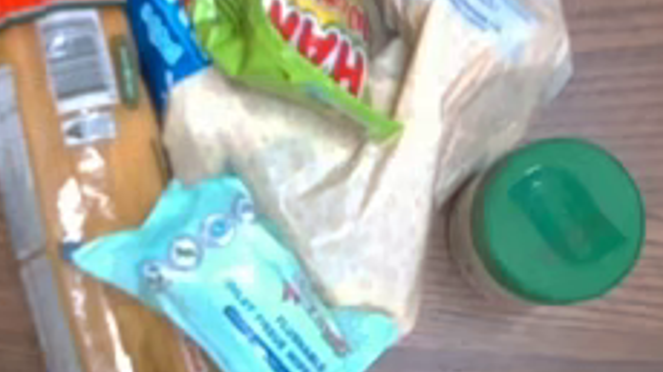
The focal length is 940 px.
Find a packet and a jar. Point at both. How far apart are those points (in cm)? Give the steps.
Packet: at (206, 263), depth ≈ 37.0 cm
Jar: at (546, 223), depth ≈ 36.8 cm
Difference in the image plane ≈ 13.5 cm
Depth difference = 37.0 - 36.8 = 0.2 cm
Straight-line distance = √(difference in the image plane² + depth difference²) = √(13.5² + 0.2²) = 13.5 cm
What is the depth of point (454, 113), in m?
0.416
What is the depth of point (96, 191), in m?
0.391
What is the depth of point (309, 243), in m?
0.397
